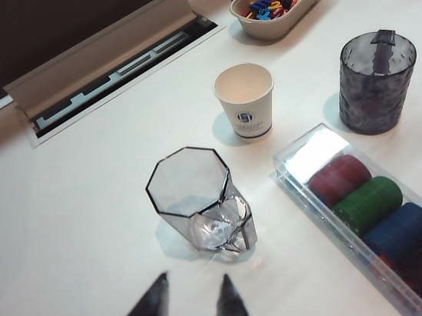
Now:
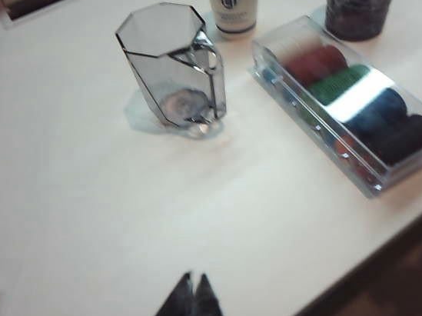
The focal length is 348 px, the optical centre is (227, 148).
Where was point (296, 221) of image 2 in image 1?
out of view
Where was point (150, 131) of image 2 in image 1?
[183, 257]
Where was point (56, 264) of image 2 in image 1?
out of view
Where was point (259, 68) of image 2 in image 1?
[282, 177]
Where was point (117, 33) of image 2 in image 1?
[147, 188]
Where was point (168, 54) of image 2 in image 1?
[199, 213]
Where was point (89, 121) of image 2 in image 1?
[125, 249]
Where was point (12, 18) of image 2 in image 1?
[38, 135]
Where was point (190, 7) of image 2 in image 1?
[213, 150]
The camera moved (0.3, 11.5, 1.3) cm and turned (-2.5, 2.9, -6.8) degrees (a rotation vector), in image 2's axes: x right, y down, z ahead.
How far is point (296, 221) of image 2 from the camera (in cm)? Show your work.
Match in image 1: out of view, so can't triangulate
Depth ≈ 30.1 cm
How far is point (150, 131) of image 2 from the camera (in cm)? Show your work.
Match in image 1: (183, 257)
Lens distortion: small
With the camera's turn undone = (183, 257) rotated by (2.5, -2.9, 6.8) degrees = (154, 234)
Parallax in y = 234 - 131 = 103 px
Pixels from centre = 234 - 148 = 86 px
Depth = (focal length * move down - pixels from centre * move ahead) / parallax = (348 * 11.5 - 86 * 1.3) / 103 = (4002 - 111.8) / 103 = 3890.2 / 103 = 37.8 cm
